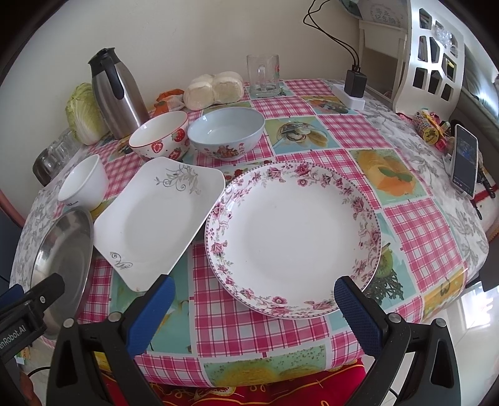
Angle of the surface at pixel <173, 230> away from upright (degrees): 87
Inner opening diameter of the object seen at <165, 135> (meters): 0.113
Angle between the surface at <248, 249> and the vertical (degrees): 85
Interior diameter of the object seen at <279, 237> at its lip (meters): 0.171
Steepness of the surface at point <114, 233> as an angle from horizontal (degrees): 28
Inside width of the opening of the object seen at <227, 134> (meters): 0.109
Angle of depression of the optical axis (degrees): 52
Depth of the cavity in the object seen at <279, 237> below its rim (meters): 0.024
